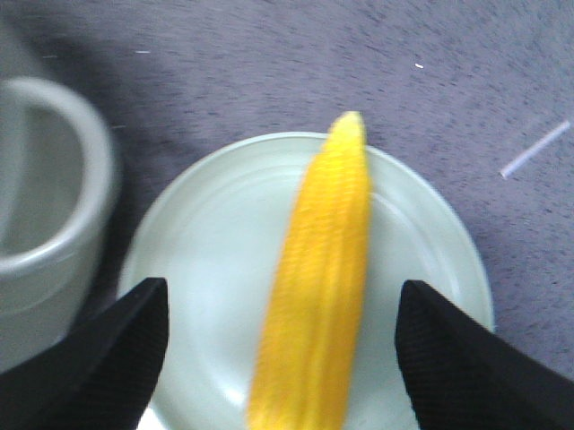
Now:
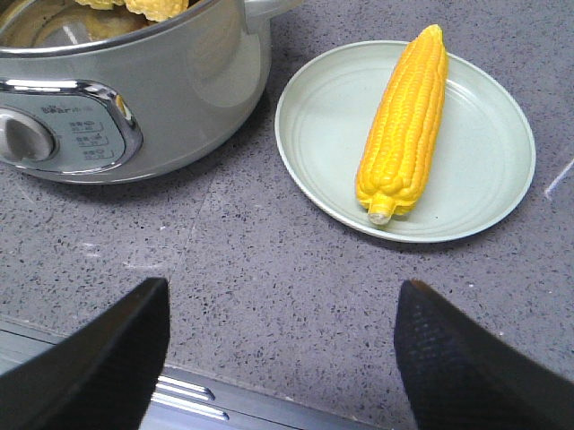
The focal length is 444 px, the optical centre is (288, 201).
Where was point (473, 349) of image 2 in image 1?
on the gripper
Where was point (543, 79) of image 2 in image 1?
[507, 150]
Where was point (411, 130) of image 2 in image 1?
[314, 347]
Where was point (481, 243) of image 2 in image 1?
out of view
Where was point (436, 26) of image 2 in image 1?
[354, 117]
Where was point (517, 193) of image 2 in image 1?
hidden
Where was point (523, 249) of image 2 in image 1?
out of view
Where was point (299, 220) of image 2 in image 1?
out of view
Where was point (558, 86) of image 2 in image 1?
[526, 160]
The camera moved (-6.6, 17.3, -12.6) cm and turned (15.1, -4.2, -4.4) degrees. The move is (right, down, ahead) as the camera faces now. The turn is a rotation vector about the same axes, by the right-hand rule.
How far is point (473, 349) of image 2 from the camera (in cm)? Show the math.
In image 1: it moves with the camera, so can't triangulate
Estimated depth ≈ 8.4 cm
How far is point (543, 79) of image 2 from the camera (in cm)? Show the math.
In image 1: (507, 150)
Lens distortion: small
Without the rotation = (507, 150) rotated by (-15.1, 4.2, 4.4) degrees = (550, 287)
Parallax in y = 287 − 79 = 208 px
Pixels from centre = 287 − 201 = 86 px
Depth = (focal length × move down − pixels from centre × move ahead) ÷ parallax = (444 × 17.3 − 86 × (-12.6)) ÷ 208 = (7681.2 − (-1083.6)) ÷ 208 = 8764.8 ÷ 208 = 42.1 cm
